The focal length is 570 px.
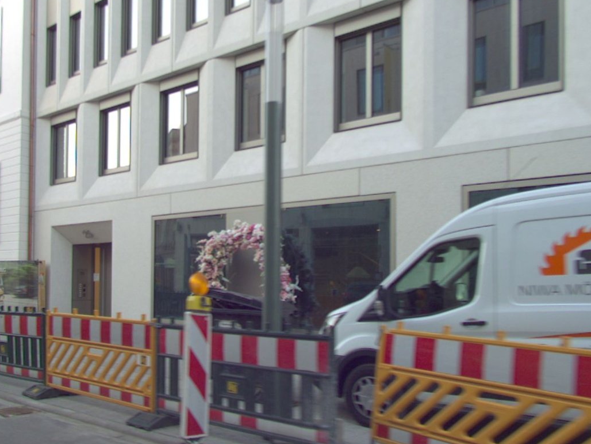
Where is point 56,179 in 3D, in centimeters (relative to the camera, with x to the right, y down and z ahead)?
(-772, -136, 1776)

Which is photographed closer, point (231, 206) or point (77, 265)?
point (231, 206)

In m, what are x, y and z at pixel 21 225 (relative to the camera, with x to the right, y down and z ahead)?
(-8.79, 0.06, 17.41)

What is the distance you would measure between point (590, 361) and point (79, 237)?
15402mm

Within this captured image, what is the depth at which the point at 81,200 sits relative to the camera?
53.4 feet

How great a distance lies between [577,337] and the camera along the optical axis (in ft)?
14.4

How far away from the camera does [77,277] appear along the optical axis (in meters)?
17.5

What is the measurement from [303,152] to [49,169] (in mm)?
9900

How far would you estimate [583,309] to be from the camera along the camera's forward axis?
5.18 meters

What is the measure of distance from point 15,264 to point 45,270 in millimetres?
914

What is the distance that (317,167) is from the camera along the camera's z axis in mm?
11810

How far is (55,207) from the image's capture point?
1697 cm

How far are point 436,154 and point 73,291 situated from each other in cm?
1205

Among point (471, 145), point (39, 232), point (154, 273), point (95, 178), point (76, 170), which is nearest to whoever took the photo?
point (471, 145)

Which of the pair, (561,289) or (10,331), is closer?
(561,289)

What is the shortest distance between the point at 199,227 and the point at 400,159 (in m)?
28.3

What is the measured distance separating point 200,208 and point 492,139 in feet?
21.4

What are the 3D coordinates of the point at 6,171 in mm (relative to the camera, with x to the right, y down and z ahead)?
(-9529, -1666, 17951)

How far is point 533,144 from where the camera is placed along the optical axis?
9655 mm

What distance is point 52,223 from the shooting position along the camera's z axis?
17.1 m

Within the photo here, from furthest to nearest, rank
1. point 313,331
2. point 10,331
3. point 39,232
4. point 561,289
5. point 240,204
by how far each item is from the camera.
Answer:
point 39,232 → point 240,204 → point 10,331 → point 561,289 → point 313,331

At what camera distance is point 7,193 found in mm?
17888

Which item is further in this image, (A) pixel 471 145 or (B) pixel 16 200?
(B) pixel 16 200
